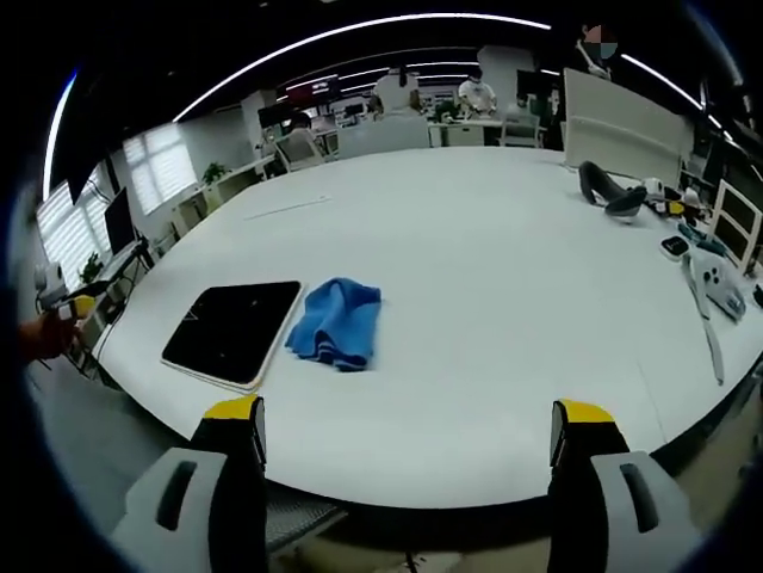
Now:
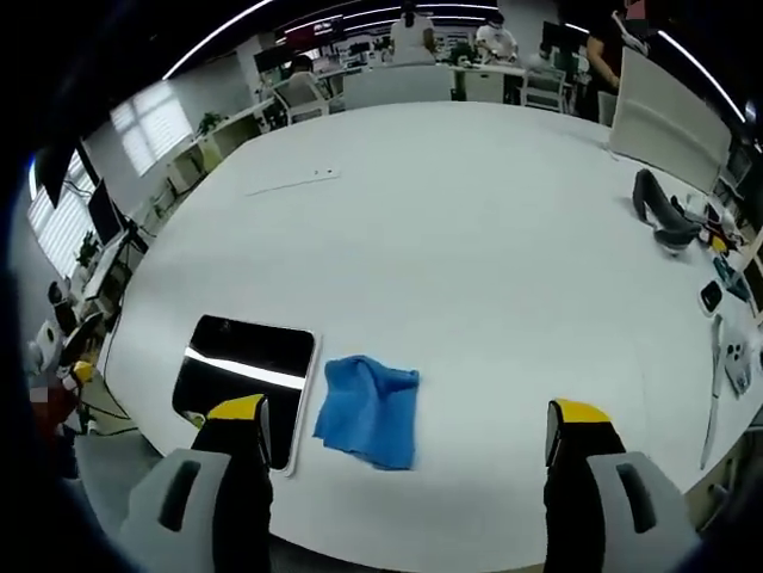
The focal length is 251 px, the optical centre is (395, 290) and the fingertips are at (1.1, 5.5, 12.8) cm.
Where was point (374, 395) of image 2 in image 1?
[340, 301]
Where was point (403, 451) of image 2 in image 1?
[362, 346]
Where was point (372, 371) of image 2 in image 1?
[342, 286]
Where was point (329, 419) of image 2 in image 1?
[300, 332]
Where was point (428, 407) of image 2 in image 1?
[390, 322]
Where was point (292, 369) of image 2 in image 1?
[277, 311]
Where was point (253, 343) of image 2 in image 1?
[246, 299]
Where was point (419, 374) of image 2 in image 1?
[381, 293]
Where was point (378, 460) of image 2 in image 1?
[339, 352]
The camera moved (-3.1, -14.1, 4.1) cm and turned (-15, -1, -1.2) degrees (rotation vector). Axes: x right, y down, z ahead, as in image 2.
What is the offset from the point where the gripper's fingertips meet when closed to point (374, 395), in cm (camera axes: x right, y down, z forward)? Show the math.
In image 1: (340, 301)
Lens distortion: small
Corrected for the turn = (340, 301) rotated by (15, 1, 1.2) degrees = (344, 233)
Parallax in y = 233 - 395 = -162 px
Pixels from centre = 233 - 290 = -57 px
Depth = (focal length * move down - pixels from centre * move ahead) / parallax = (251 * (-14.1) - (-57) * 4.1) / (-162) = (-3539.1 - (-233.7)) / (-162) = -3305.4 / (-162) = 20.4 cm
Right of the camera: about -1.8 cm
Down from the camera: about 9.1 cm
Offset = (right, down, depth) - fingertips = (-1.8, 9.1, 20.4) - (1.1, 5.5, 12.8) = (-2.9, 3.6, 7.6) cm
Between the fingers? no
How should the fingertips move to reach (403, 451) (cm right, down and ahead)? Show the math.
In image 1: (362, 346)
Lens distortion: too large to triangulate
Estimated depth: about 17.7 cm
Right of the camera: about 0.6 cm
Down from the camera: about 13.4 cm
Offset = (right, down, depth) - fingertips = (0.6, 13.4, 17.7) - (1.1, 5.5, 12.8) = (-0.5, 7.9, 4.9) cm
Between the fingers? no
